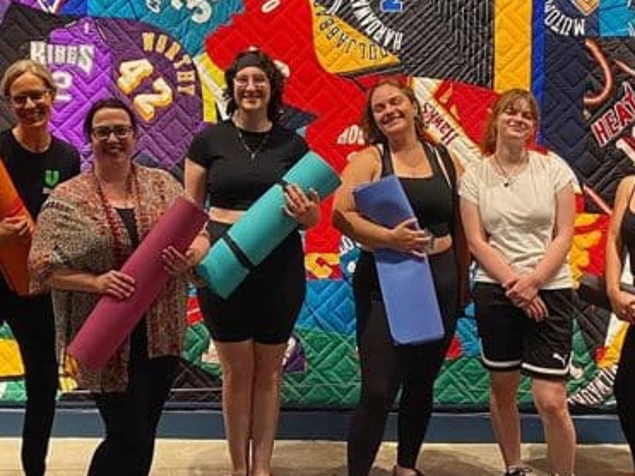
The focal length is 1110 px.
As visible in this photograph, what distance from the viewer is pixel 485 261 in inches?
138

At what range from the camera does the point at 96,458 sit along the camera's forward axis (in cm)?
310

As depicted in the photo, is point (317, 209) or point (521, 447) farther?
point (521, 447)

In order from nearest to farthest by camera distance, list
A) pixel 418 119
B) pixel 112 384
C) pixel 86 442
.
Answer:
pixel 112 384, pixel 418 119, pixel 86 442

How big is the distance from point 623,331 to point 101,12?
2298 millimetres

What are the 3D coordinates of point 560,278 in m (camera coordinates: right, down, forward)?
(0.75, 0.12, 3.54)

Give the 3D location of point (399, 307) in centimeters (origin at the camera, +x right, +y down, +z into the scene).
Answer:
(24, 20, 337)

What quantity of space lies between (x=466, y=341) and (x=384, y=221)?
110 centimetres

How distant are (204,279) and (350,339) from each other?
126 centimetres

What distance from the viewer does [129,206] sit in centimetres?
297

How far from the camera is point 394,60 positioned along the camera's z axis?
4.15 metres

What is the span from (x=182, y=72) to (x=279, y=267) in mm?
1023

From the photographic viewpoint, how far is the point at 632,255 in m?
3.69

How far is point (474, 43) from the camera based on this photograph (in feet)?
13.6

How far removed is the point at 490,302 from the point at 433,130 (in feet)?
2.90

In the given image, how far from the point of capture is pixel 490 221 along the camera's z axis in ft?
11.6

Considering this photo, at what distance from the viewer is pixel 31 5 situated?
4047mm

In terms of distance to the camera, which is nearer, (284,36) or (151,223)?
(151,223)

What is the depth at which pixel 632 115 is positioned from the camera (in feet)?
13.8

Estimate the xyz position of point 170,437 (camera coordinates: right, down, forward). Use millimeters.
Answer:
(-566, 760, 4307)

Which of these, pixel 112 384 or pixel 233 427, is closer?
pixel 112 384

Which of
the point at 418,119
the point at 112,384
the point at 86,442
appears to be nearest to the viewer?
the point at 112,384

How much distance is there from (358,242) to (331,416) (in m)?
1.11
